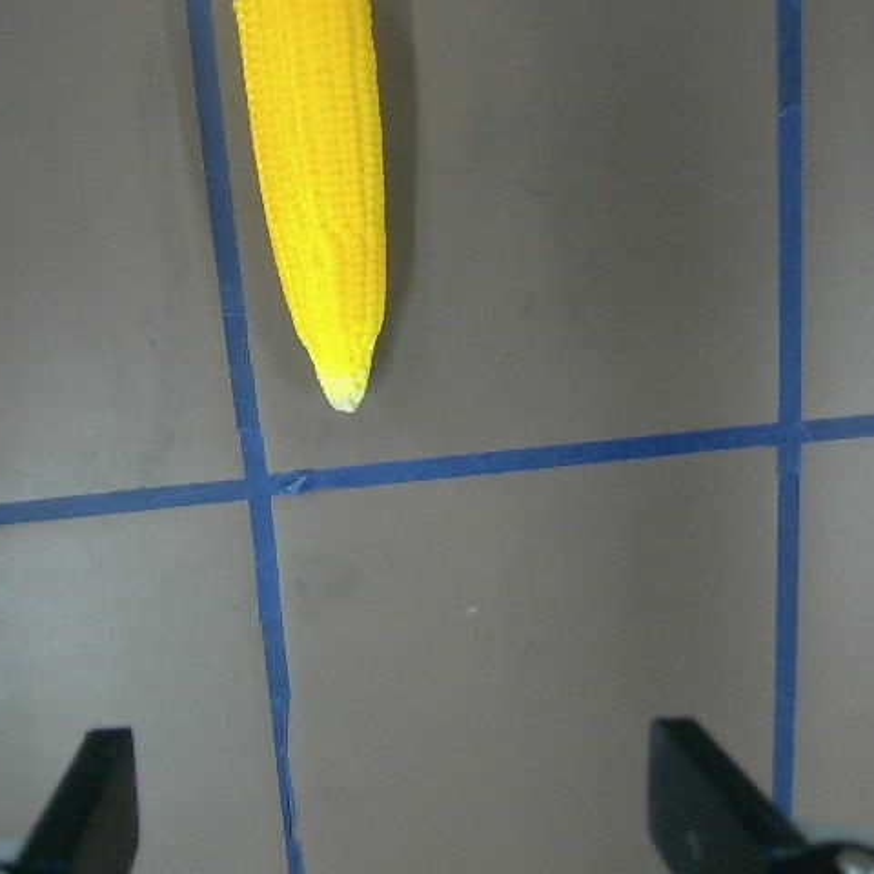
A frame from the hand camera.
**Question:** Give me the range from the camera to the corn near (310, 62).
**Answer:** ~29.6 cm.

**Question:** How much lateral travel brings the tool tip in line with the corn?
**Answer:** Left: 1.8 cm.

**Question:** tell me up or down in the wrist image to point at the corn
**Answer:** Up.

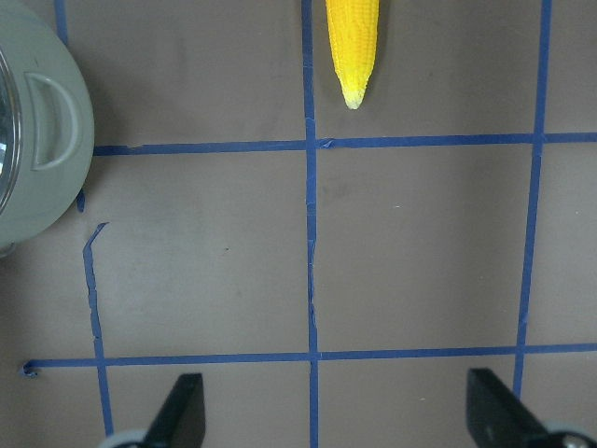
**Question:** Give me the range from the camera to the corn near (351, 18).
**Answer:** ~38.3 cm.

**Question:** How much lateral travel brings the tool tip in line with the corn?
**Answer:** Right: 3.1 cm.

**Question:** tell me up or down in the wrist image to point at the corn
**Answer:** Up.

